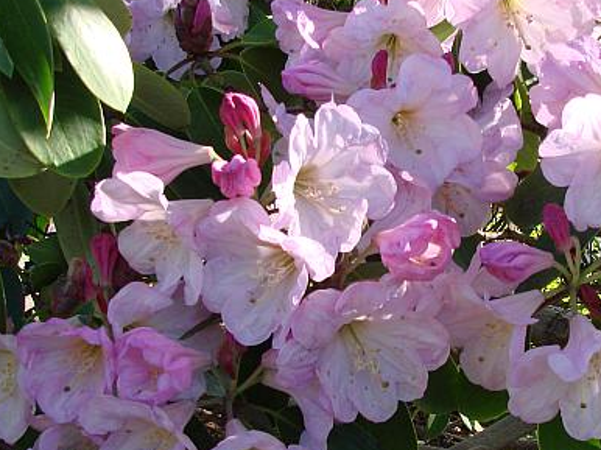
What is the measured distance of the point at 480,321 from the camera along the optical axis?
36.2 inches

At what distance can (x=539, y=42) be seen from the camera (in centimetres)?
93

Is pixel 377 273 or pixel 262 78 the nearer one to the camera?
pixel 377 273

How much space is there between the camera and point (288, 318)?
2.62 feet

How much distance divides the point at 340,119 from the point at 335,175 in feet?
0.15

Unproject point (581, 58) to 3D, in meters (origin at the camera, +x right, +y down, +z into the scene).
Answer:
(0.25, -0.15, 0.89)

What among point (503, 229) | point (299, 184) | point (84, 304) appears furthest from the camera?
point (503, 229)

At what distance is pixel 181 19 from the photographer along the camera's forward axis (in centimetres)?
112

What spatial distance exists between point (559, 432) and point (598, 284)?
16cm

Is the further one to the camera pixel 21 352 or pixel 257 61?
pixel 257 61

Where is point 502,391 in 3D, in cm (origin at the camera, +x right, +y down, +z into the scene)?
(22, 18, 112)

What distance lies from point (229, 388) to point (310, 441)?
9 cm

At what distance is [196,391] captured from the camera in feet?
2.77

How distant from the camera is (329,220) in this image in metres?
0.80

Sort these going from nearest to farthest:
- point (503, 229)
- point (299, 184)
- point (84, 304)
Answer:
1. point (299, 184)
2. point (84, 304)
3. point (503, 229)

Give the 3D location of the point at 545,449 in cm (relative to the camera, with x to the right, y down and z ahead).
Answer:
(25, 23, 105)

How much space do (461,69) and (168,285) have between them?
1.37ft

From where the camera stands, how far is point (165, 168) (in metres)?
0.91

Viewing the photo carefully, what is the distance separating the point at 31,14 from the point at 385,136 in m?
0.30

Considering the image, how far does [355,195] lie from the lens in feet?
2.68

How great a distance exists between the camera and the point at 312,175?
830 mm

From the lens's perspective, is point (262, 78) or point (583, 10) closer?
point (583, 10)

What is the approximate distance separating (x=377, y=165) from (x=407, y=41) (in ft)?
0.59
